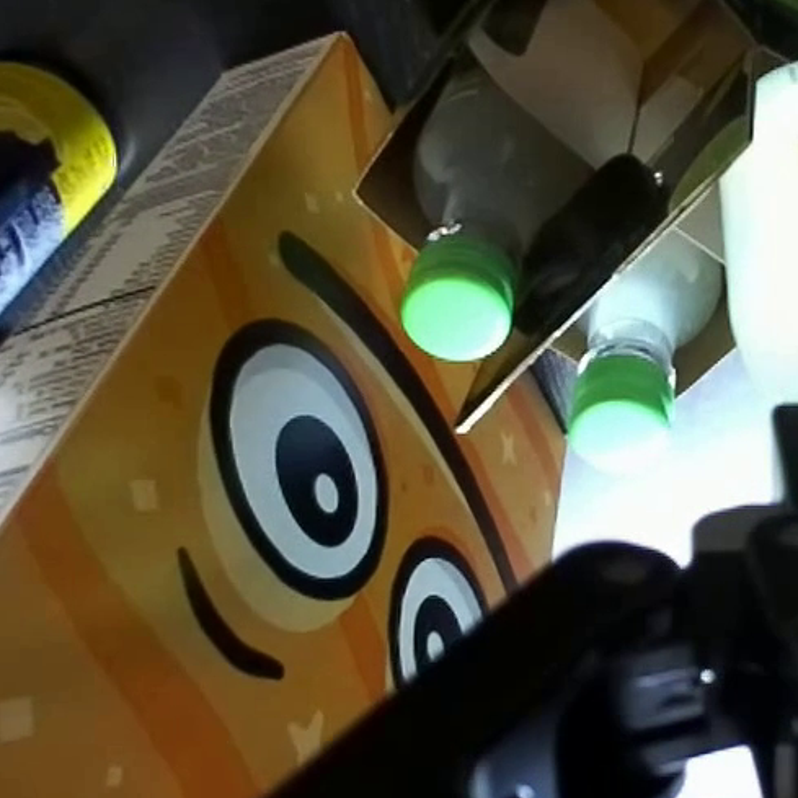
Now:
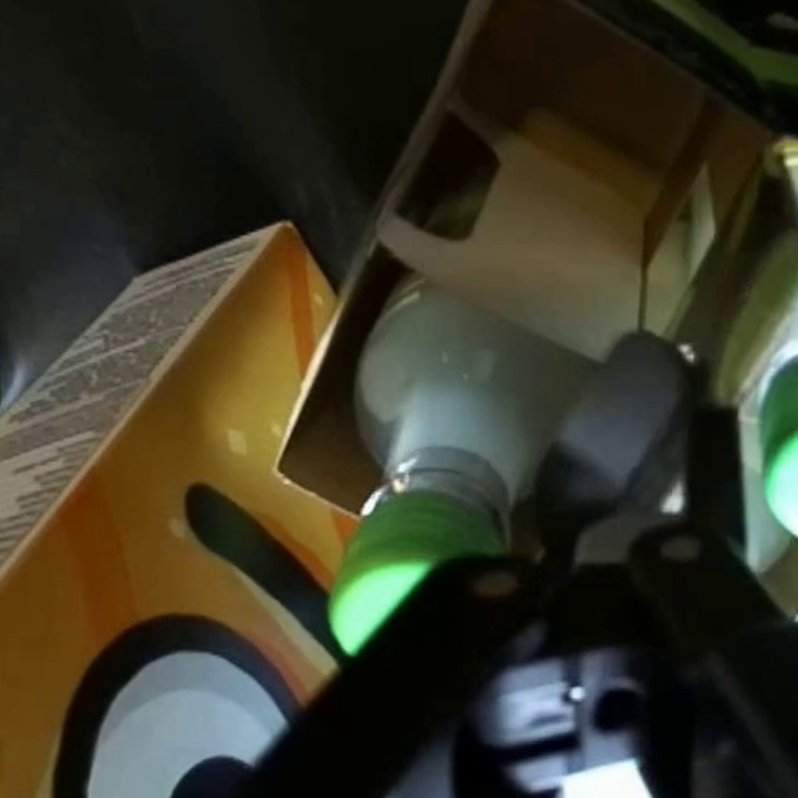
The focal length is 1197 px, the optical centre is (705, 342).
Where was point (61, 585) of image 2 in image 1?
[204, 290]
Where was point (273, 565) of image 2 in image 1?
[340, 295]
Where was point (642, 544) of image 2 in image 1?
on the gripper
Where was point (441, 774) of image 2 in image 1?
on the gripper
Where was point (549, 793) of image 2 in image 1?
on the gripper
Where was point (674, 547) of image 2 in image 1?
on the gripper
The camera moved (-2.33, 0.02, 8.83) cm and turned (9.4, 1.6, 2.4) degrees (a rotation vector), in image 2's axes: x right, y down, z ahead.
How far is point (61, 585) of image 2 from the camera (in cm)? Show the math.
Match in image 1: (204, 290)
Lens distortion: small
Corrected for the turn = (204, 290) rotated by (-9.4, -1.6, -2.4) degrees = (162, 510)
Disparity in x = 162 − 61 = 101 px
Pixels from centre = 162 − 705 = -543 px
Depth = (focal length × move right − pixels from centre × move ahead) / disparity = (1197 × (-2.33) − (-543) × 8.83) / 101 = (-2789.01 − (-4794.69)) / 101 = 2005.68 / 101 = 19.9 cm
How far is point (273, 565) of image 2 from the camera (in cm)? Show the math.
Match in image 1: (340, 295)
Lens distortion: small
Corrected for the turn = (340, 295) rotated by (-9.4, -1.6, -2.4) degrees = (302, 509)
Disparity in y = 509 − 565 = -56 px
Pixels from centre = 509 − 342 = 167 px
Depth = (focal length × move down − pixels from centre × move ahead) / disparity = (1197 × 0.02 − 167 × 8.83) / (-56) = (23.94 − 1474.61) / (-56) = -1450.67 / (-56) = 25.9 cm
